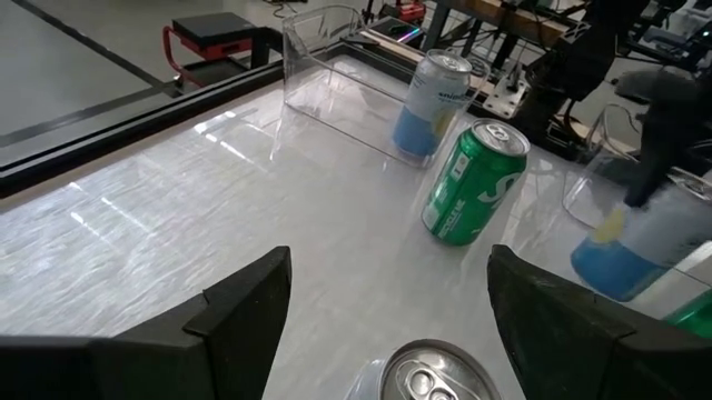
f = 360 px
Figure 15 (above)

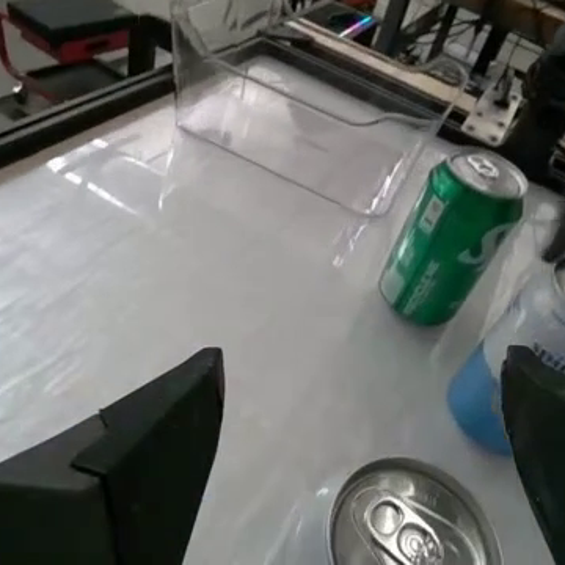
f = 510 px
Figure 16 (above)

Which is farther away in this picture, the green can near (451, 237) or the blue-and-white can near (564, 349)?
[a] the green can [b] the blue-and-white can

[a] the green can

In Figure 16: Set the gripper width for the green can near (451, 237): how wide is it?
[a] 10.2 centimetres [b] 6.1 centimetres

[b] 6.1 centimetres

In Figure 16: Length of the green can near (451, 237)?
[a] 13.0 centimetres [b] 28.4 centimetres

[a] 13.0 centimetres

